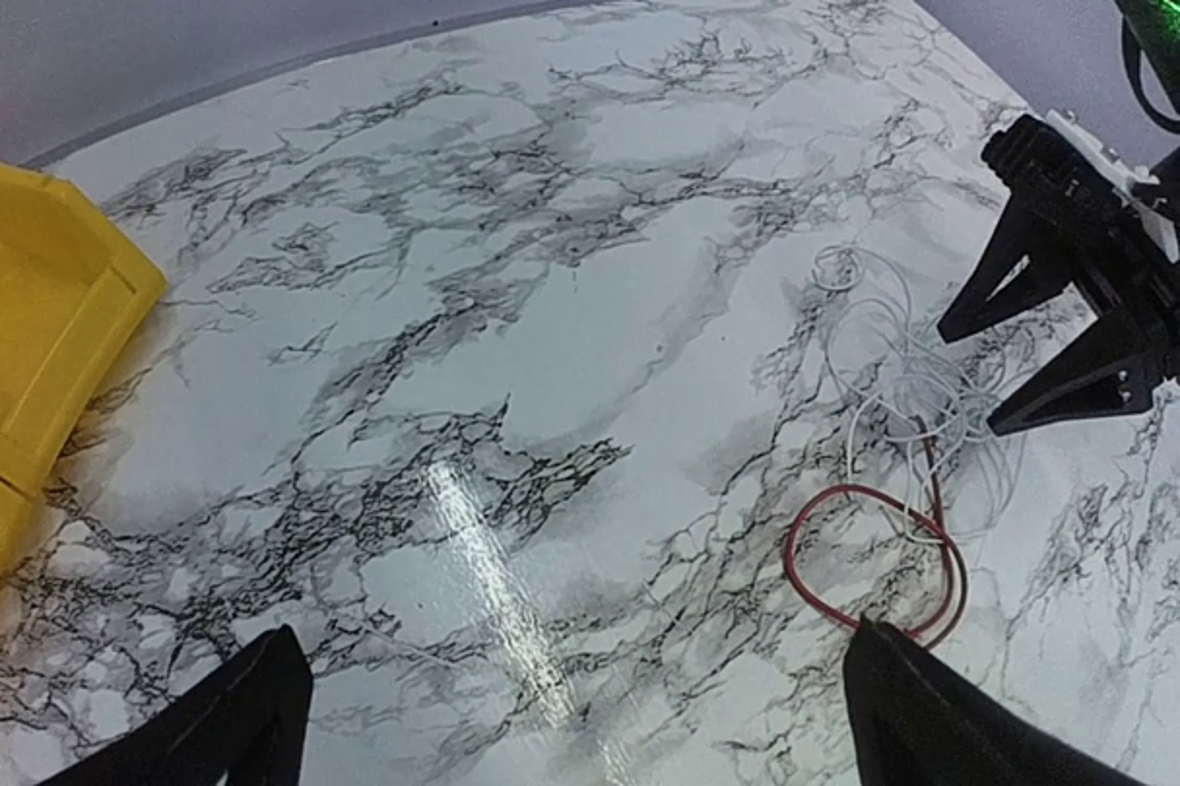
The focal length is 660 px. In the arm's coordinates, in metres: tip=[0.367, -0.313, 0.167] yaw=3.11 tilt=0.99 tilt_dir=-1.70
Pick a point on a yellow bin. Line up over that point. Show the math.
Yellow bin: pixel (47, 290)
Going straight down, the gripper lands at: (519, 688)
Offset right in the picture ≈ -0.268 m
Offset up in the picture ≈ 0.166 m
Picture right, in the arm's axes = (cos(yaw), sin(yaw)) = (cos(3.11), sin(3.11)) = (-1.000, 0.032)
Picture up, in the arm's axes = (-sin(yaw), cos(yaw)) = (-0.032, -1.000)
Move = offset right × picture right + offset up × picture up = -0.268 × (-1.000, 0.032) + 0.166 × (-0.032, -1.000) = (0.263, -0.175) m
Goal = tip + move = (0.367, -0.313) + (0.263, -0.175) = (0.630, -0.488) m
Length of the move = √(0.263² + (-0.175)²) = 0.316 m
Already lined up (within 0.02 m)? 0.316 ≥ 0.02, so no
